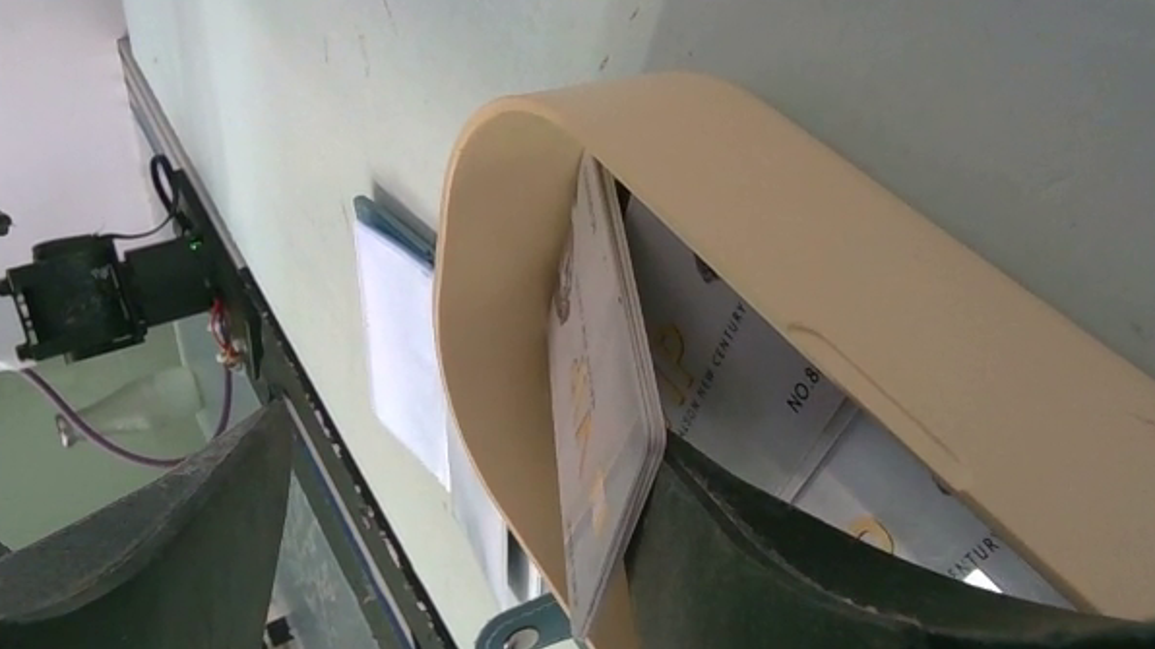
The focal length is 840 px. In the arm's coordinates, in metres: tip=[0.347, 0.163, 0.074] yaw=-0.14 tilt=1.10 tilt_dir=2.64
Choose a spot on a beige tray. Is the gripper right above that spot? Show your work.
Beige tray: pixel (1121, 491)
Going straight down, the gripper lands at: (575, 378)
Error right in the picture ≈ 0.082 m
Error up in the picture ≈ 0.036 m (measured parallel to the ground, though from here the point appears below the landing spot)
Picture right, in the arm's axes = (cos(yaw), sin(yaw)) = (cos(-0.14), sin(-0.14)) = (0.990, -0.140)
Picture up, in the arm's axes = (-sin(yaw), cos(yaw)) = (0.140, 0.990)
Move = error right * picture right + error up * picture up = 0.082 * (0.990, -0.140) + 0.036 * (0.140, 0.990) = (0.086, 0.024) m
Target = tip + move = (0.347, 0.163) + (0.086, 0.024) = (0.433, 0.187) m
Length of the move = sqrt(0.086^2 + 0.024^2) = 0.089 m
Lined up (within 0.02 m)? 0.089 >= 0.02, so no
